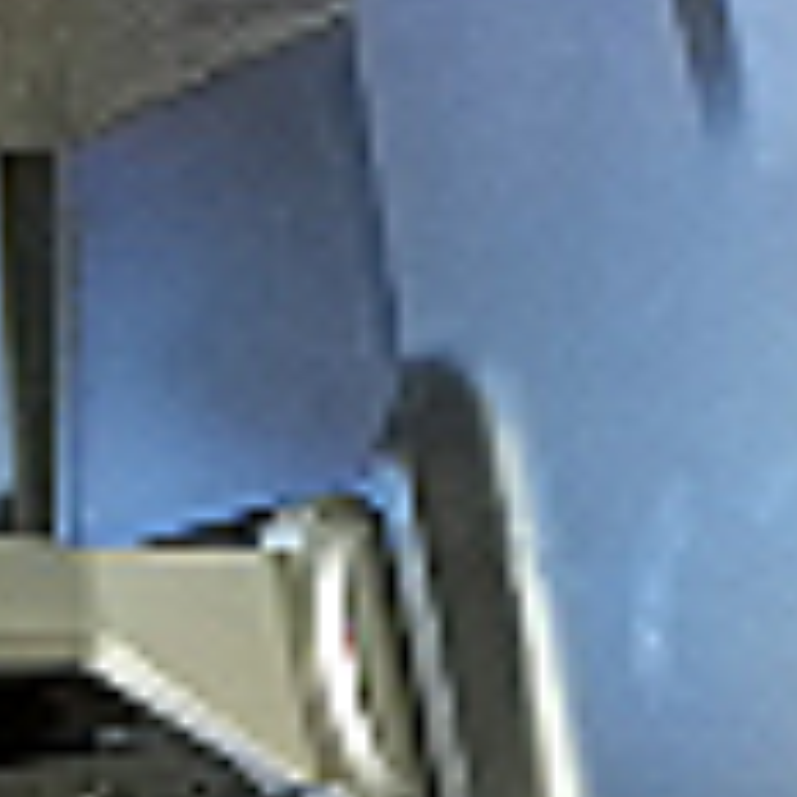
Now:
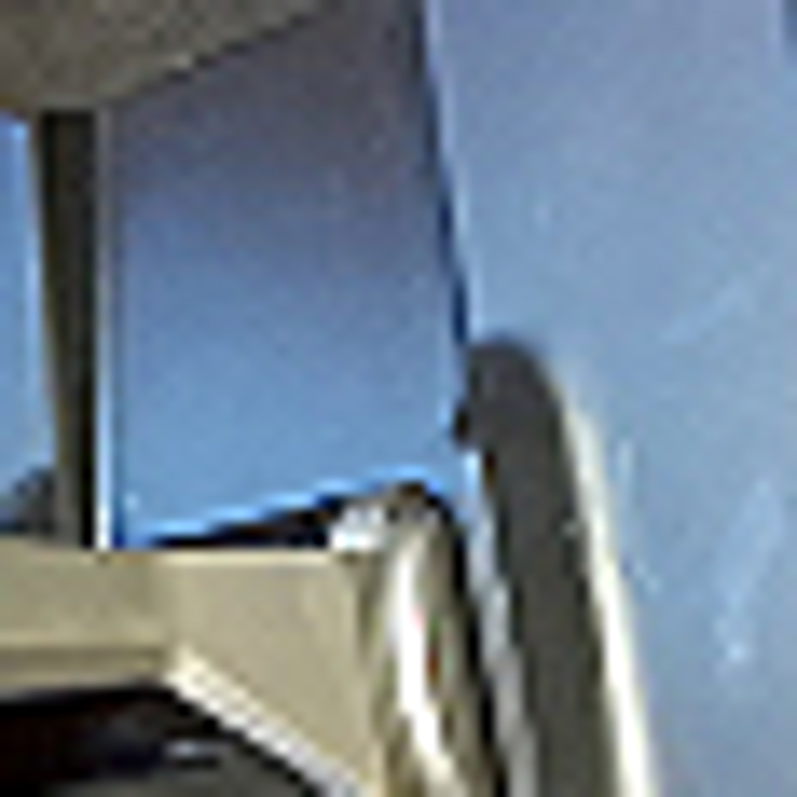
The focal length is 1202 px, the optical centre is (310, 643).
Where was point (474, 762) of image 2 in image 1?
[405, 761]
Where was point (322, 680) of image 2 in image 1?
[250, 672]
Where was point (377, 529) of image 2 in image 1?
[308, 529]
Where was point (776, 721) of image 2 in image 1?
[690, 710]
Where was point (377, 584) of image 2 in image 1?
[308, 584]
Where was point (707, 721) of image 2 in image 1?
[627, 712]
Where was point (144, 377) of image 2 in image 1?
[99, 401]
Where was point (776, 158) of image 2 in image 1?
[681, 182]
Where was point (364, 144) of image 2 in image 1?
[305, 178]
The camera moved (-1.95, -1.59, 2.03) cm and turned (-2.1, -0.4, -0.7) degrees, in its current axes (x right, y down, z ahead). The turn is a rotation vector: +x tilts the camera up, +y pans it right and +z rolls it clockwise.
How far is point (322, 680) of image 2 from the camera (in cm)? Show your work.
Same point in image 1: (250, 672)
Lens distortion: small
Without the rotation = (250, 672) rotated by (2.1, 0.4, 0.7) degrees = (258, 627)
Shift in x = 258 − 322 = -64 px
Pixels from centre = 258 − 310 = -52 px
Depth = (focal length × move right − pixels from centre × move ahead) ÷ shift = (1202 × (-1.95) − (-52) × 2.03) ÷ (-64) = (-2343.9 − (-105.56)) ÷ (-64) = -2238.34 ÷ (-64) = 35.0 cm
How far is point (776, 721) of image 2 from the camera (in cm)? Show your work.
Same point in image 1: (690, 710)
Lens distortion: small
Without the rotation = (690, 710) rotated by (2.1, 0.4, 0.7) degrees = (698, 671)
Shift in x = 698 − 776 = -78 px
Pixels from centre = 698 − 310 = 388 px
Depth = (focal length × move right − pixels from centre × move ahead) ÷ shift = (1202 × (-1.95) − 388 × 2.03) ÷ (-78) = (-2343.9 − 787.64) ÷ (-78) = -3131.54 ÷ (-78) = 40.1 cm
